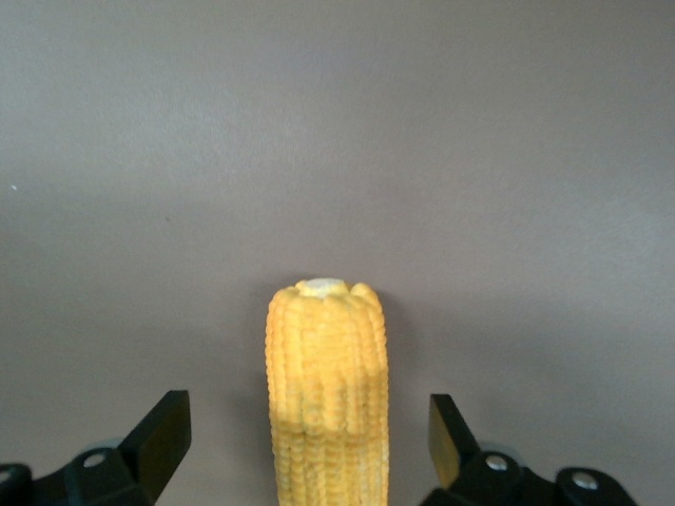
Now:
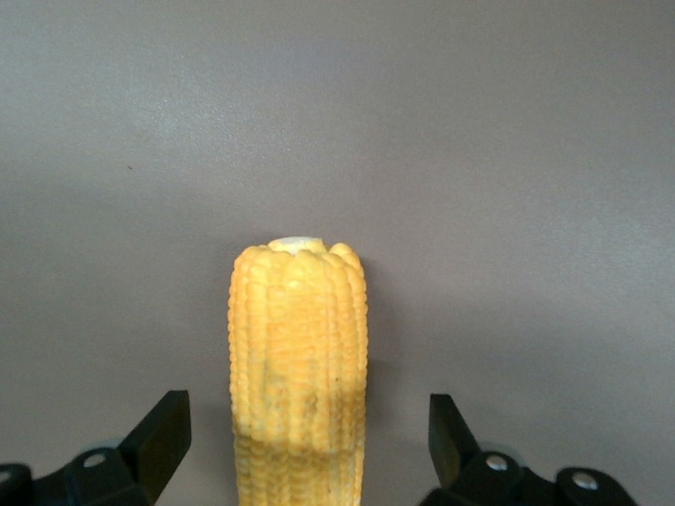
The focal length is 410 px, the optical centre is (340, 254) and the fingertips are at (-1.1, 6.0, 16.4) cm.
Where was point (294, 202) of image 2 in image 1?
[316, 243]
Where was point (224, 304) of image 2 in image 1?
[260, 335]
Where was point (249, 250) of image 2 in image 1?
[281, 294]
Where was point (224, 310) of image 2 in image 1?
[260, 343]
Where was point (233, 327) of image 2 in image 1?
[271, 362]
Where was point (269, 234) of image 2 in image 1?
[296, 273]
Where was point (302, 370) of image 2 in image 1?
[334, 399]
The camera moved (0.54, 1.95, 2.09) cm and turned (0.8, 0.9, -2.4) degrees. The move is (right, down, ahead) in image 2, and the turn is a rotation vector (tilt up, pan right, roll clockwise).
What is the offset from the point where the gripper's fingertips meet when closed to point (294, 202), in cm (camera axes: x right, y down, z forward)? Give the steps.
Same point in image 1: (316, 243)
Lens distortion: small
With the camera's turn undone = (316, 243) rotated by (-0.8, -0.9, 2.4) degrees = (310, 248)
Parallax in y = 248 - 202 = 46 px
Pixels from centre = 248 - 254 = -6 px
Depth = (focal length * move down - pixels from centre * move ahead) / parallax = (410 * 1.95 - (-6) * 2.09) / 46 = (799.5 - (-12.54)) / 46 = 812.04 / 46 = 17.7 cm
Right of the camera = (x - centre x) * depth / focal length = (294 - 340) * 17.7 / 410 = -2.0 cm
Down from the camera = (y - centre y) * depth / focal length = (202 - 254) * 17.7 / 410 = -2.2 cm
From the fingertips = (right, down, depth) - fingertips = (-2.0, -2.2, 17.7) - (-1.1, 6.0, 16.4) = (-0.9, -8.2, 1.3) cm
If I closed now, would that point be between the fingertips? no
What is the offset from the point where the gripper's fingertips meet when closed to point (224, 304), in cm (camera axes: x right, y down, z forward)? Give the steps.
Same point in image 1: (260, 335)
Lens distortion: small
With the camera's turn undone = (260, 335) rotated by (-0.8, -0.9, 2.4) degrees = (250, 338)
Parallax in y = 338 - 304 = 34 px
Pixels from centre = 338 - 254 = 84 px
Depth = (focal length * move down - pixels from centre * move ahead) / parallax = (410 * 1.95 - 84 * 2.09) / 34 = (799.5 - 175.56) / 34 = 623.94 / 34 = 18.4 cm
Right of the camera = (x - centre x) * depth / focal length = (224 - 340) * 18.4 / 410 = -5.2 cm
Down from the camera = (y - centre y) * depth / focal length = (304 - 254) * 18.4 / 410 = 2.2 cm
From the fingertips = (right, down, depth) - fingertips = (-5.2, 2.2, 18.4) - (-1.1, 6.0, 16.4) = (-4.1, -3.8, 2.0) cm
If I closed now, would that point be between the fingertips? no
